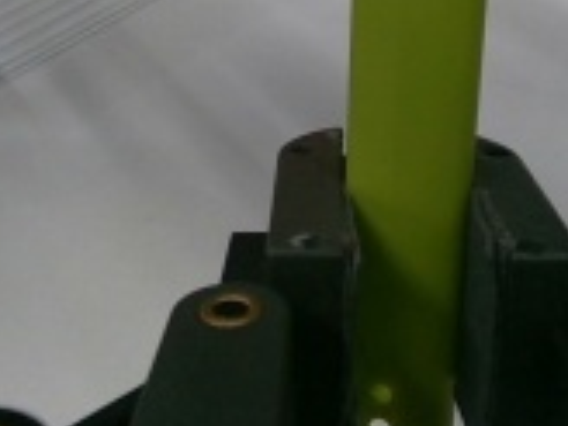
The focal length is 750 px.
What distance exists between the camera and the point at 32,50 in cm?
29.7

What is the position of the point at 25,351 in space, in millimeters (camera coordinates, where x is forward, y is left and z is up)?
(216, 71, -38)

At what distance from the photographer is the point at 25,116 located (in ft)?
0.90

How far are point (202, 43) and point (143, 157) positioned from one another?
0.06m

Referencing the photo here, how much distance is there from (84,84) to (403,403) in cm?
21.7

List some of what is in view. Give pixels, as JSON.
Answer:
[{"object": "case", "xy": [417, 32]}]

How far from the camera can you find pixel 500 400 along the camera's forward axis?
3.09 inches

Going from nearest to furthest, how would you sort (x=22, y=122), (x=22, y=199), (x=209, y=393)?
(x=209, y=393) → (x=22, y=199) → (x=22, y=122)

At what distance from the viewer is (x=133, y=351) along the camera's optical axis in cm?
21.0

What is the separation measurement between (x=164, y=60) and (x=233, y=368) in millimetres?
231

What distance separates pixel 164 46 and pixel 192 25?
0.56 inches

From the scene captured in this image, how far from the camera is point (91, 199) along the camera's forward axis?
24.5 cm

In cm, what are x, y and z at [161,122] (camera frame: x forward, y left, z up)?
(26.0, 4.2, 3.1)

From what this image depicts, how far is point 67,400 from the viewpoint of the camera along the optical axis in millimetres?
205

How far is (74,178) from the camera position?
25.2 cm

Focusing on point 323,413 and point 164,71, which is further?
point 164,71

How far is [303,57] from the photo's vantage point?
0.880 feet

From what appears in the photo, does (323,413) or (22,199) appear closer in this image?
(323,413)
